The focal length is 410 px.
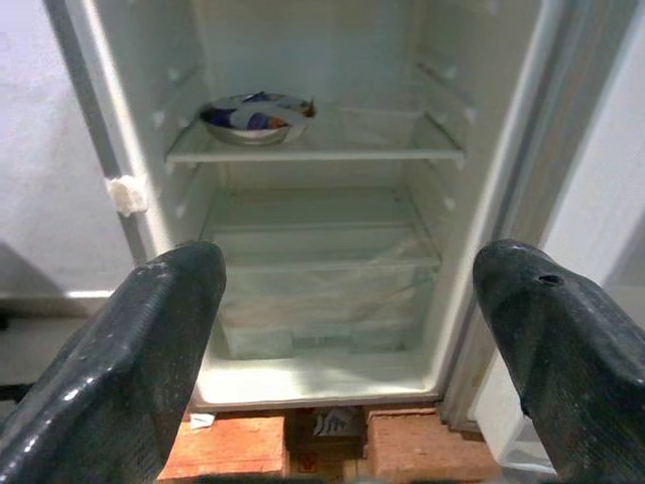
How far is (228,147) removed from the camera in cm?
52.8

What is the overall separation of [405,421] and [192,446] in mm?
354

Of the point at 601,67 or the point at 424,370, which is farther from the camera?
the point at 424,370

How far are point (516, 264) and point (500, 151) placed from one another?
407 millimetres

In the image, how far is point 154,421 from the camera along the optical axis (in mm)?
68

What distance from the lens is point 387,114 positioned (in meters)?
0.512

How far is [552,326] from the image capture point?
2.80 inches

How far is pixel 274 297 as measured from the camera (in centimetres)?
65.3

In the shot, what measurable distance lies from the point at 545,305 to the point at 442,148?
0.482 m

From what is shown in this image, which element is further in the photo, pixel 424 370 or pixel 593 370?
pixel 424 370

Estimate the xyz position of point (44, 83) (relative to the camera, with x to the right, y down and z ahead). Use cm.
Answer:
(-53.0, -30.2, 76.7)

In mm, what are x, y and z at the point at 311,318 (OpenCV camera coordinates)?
(-23, 126, 688)

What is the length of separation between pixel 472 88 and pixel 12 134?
871 mm

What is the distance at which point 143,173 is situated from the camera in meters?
0.444

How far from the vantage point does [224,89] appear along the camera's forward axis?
0.703m

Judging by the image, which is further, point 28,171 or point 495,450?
point 28,171

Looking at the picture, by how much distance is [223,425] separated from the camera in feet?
2.257
